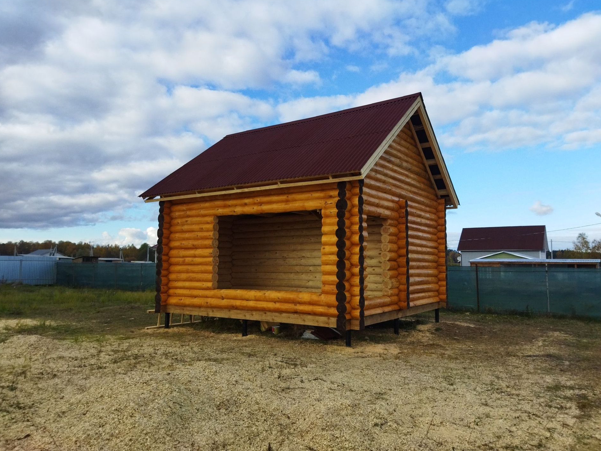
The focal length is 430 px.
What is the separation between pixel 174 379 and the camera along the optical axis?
6.46 m

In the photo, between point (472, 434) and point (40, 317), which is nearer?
point (472, 434)

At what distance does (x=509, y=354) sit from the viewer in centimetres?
922

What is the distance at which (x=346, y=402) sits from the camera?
18.7 feet

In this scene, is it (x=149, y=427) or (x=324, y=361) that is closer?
(x=149, y=427)

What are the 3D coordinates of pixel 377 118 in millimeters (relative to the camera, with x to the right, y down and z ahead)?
(2070, -2892, 11642)

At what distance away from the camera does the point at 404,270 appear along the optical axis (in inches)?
444

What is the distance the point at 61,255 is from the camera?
61.4 m

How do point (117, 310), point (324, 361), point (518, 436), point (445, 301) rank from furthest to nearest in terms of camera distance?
1. point (117, 310)
2. point (445, 301)
3. point (324, 361)
4. point (518, 436)

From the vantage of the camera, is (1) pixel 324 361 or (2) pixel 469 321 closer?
(1) pixel 324 361

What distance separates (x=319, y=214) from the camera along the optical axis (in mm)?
13128

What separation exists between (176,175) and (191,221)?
7.19 ft

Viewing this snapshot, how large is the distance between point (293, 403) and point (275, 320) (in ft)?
15.1

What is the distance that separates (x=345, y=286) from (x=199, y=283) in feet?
15.2

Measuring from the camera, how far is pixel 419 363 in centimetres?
838

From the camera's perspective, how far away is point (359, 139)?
1069cm

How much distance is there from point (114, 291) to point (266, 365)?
18915 mm

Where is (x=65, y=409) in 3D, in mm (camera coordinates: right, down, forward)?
(-3016, 2359, 5529)

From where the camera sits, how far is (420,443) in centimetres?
466

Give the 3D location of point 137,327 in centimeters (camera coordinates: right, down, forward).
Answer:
(-490, 306, 1298)

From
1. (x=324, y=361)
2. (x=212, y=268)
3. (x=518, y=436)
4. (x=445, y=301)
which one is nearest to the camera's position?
(x=518, y=436)

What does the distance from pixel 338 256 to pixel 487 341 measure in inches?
184

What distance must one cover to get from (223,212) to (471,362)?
22.7 ft
